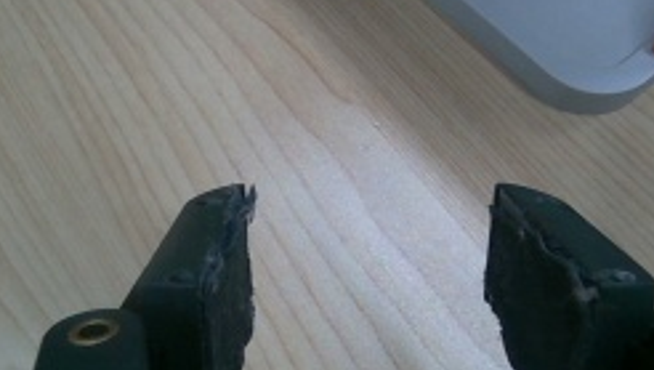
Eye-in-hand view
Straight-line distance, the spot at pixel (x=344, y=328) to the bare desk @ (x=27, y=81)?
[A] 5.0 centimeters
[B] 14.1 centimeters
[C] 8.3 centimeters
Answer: [B] 14.1 centimeters
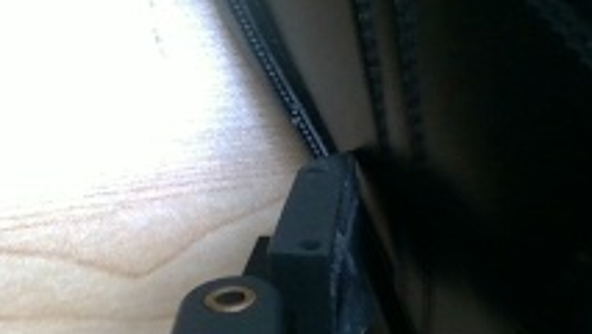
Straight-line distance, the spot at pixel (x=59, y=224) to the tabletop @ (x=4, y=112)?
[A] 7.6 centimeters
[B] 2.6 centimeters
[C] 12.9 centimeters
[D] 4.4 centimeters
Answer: [B] 2.6 centimeters
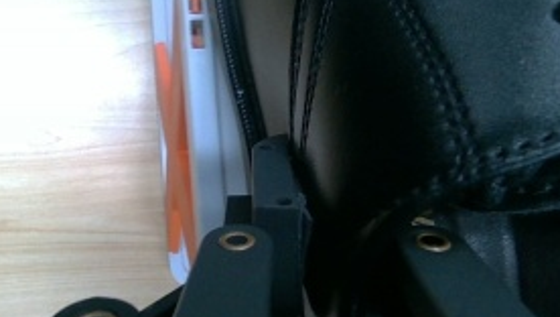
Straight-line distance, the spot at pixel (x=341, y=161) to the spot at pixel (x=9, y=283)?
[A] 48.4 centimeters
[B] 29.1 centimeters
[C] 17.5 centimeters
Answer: [B] 29.1 centimeters
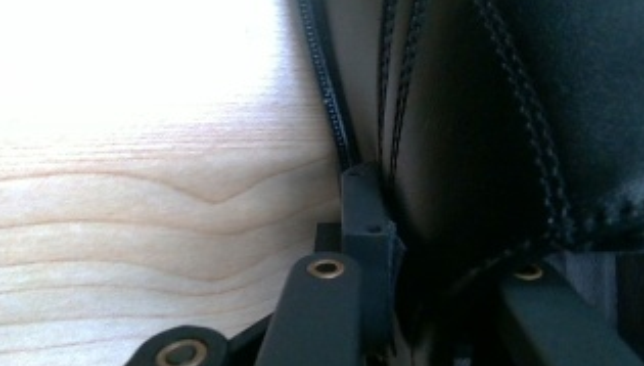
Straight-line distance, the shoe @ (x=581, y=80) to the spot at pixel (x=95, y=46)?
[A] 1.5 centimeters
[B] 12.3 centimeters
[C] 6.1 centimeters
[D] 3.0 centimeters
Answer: [B] 12.3 centimeters
